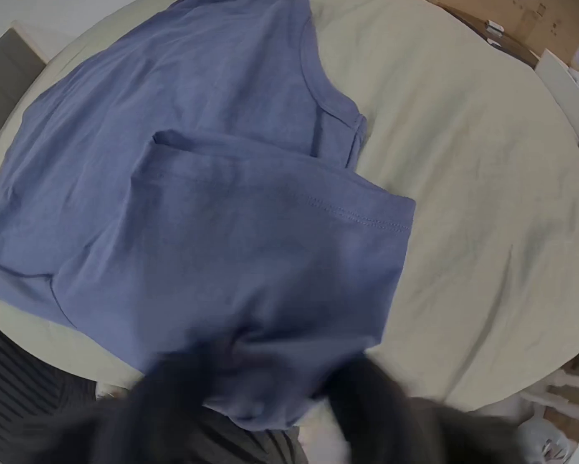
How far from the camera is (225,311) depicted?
0.10m

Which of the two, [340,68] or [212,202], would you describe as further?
[340,68]

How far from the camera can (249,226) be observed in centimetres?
11.8

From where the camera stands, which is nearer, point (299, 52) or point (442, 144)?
point (442, 144)

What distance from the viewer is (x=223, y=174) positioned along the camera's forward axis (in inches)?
4.87

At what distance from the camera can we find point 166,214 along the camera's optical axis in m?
0.12

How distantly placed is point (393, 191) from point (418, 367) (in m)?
0.10

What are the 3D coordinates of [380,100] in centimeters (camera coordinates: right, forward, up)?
(7.2, 15.8, 10.1)

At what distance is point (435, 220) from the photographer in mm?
125

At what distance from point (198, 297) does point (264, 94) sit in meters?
0.15

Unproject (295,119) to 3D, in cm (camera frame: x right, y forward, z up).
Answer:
(0.5, 15.5, 7.9)

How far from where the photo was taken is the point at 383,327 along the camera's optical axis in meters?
0.11

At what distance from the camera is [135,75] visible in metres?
0.17

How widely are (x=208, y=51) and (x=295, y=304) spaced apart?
0.24 m

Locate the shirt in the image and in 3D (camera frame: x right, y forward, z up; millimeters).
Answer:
[188, 143], at (-62, 133, 57)

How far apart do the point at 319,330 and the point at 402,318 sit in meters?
0.05

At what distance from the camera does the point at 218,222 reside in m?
0.12

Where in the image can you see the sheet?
[471, 187]

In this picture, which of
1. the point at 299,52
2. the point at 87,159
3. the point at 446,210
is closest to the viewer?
the point at 446,210
